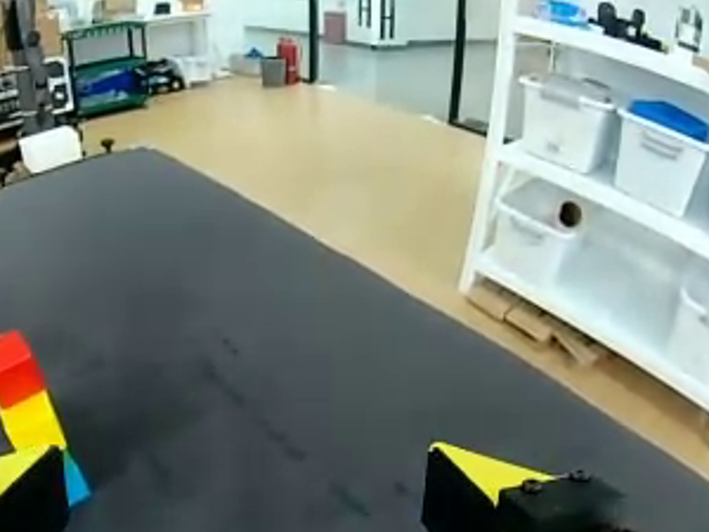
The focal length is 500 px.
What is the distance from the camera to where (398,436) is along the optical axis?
35.7cm

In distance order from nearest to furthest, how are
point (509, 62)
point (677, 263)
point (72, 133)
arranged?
point (509, 62) < point (677, 263) < point (72, 133)

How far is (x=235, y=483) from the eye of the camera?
1.007 ft

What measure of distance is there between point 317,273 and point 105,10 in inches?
155.40

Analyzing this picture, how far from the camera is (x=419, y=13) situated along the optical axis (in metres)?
3.281

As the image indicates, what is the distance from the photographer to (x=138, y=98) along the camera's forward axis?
355.6cm

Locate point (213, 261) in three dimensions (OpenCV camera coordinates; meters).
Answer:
(-0.153, -0.005, 0.533)

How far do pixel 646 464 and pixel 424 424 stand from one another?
198 mm

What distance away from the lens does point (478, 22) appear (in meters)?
2.978

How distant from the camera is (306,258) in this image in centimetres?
55.0

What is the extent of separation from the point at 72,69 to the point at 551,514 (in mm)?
4086

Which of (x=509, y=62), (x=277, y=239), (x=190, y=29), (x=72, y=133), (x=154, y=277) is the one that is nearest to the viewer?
(x=154, y=277)

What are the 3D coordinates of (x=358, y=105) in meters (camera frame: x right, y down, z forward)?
(0.054, -1.234, 3.726)

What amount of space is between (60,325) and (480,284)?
5.033 feet

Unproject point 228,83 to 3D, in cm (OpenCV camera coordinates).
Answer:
(-108.5, -164.4, 417.4)

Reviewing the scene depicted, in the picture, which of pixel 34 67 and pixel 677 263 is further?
pixel 34 67

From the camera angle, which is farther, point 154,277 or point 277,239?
point 277,239

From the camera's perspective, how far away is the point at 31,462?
84 millimetres

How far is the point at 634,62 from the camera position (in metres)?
1.114

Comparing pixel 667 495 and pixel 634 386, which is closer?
pixel 667 495

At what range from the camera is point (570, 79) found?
56.87 inches

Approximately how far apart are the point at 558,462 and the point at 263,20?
4703 millimetres

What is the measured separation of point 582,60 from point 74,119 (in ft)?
10.776
